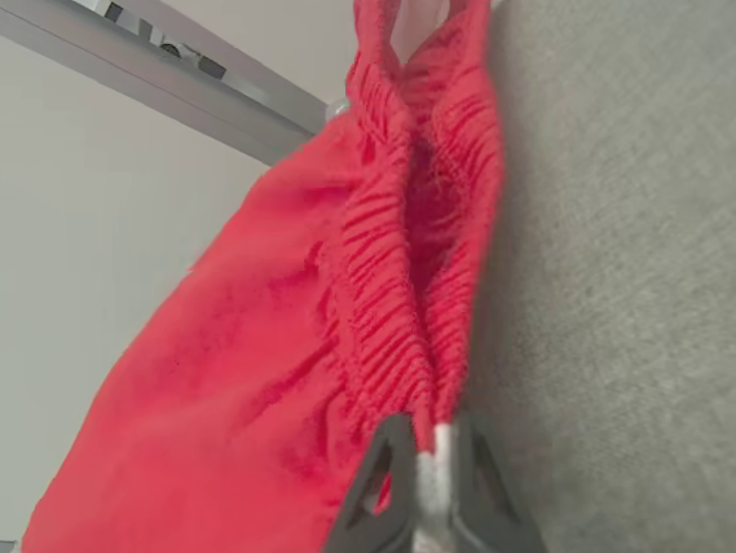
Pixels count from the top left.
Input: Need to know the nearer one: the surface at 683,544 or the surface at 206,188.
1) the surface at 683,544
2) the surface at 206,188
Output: 1) the surface at 683,544
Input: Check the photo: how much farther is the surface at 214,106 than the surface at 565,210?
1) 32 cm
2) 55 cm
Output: 1) 32 cm
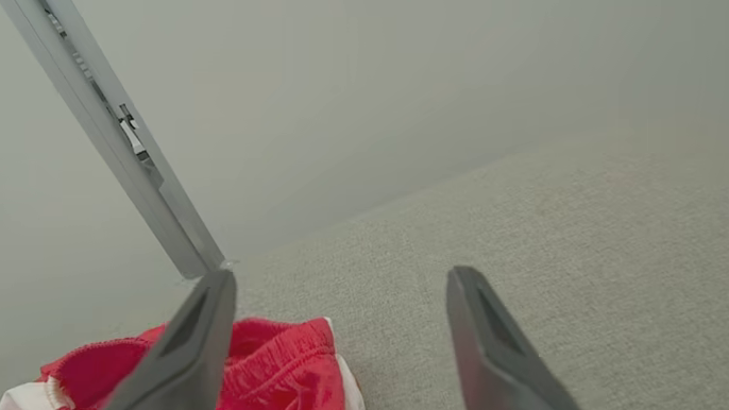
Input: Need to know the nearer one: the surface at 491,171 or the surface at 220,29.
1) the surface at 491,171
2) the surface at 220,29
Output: 1) the surface at 491,171
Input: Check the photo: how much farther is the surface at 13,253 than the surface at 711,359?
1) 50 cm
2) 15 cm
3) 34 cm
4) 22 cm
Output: 1) 50 cm
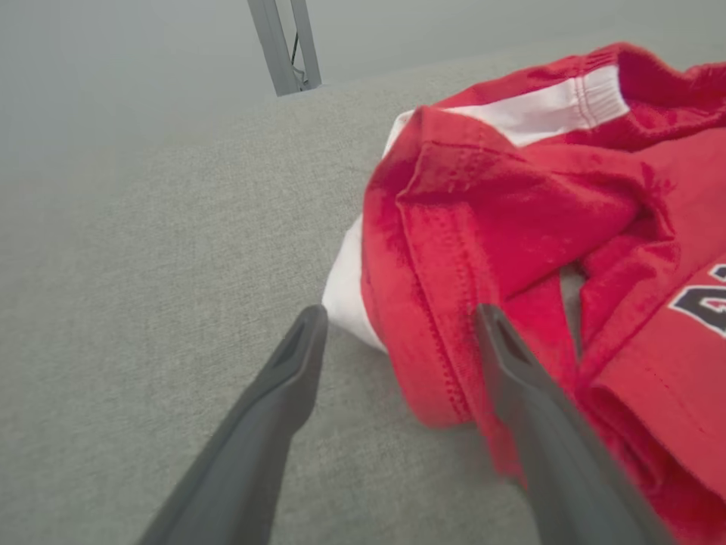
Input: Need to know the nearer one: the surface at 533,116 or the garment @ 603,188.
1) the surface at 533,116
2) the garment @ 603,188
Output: 2) the garment @ 603,188
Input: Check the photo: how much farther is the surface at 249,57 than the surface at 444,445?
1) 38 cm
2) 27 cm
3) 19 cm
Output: 1) 38 cm
